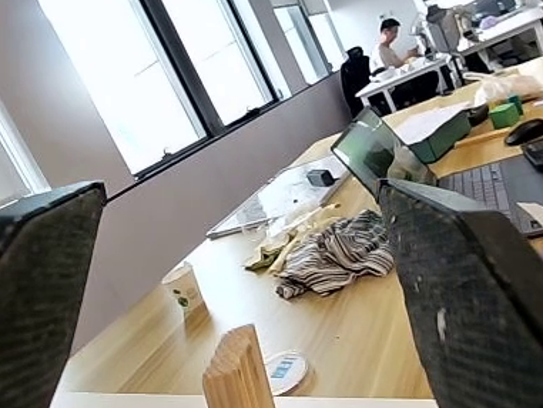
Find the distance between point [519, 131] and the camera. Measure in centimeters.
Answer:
96.7 cm
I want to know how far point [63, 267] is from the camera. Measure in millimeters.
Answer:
78 mm
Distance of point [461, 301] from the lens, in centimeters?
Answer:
7.1 cm
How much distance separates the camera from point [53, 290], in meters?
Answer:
0.075 m
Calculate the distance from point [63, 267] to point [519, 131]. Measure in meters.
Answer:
1.067 m
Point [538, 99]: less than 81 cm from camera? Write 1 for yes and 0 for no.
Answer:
0
